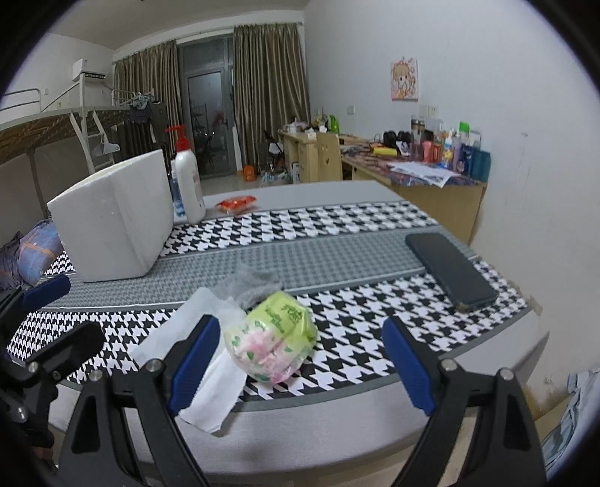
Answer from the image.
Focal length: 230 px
How far away does the red snack packet near column 236, row 204 sit from the point where this was shot? Report lengths in cm. Round it. Return JSON.
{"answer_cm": 43}
How far away does the point at column 216, row 191 sit from the point where this was shot? Report lengths in cm. Round it. Return JSON.
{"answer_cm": 299}
How far away does the flat white tissue near column 210, row 397 sit from the point where this was shot? Report lengths in cm. Round it. Return JSON.
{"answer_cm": 14}
How far away does the crumpled grey cloth near column 251, row 285 sit from the point where this was shot? Report lengths in cm. Round it. Return JSON.
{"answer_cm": 25}
How far away does the point at column 242, row 214 sit from the point where this was shot? Report lengths in cm. Round it. Return JSON.
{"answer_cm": 44}
How far away does the white foam box near column 113, row 221 sit from the point where this was shot? Report lengths in cm. Round it. Return JSON.
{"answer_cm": 23}
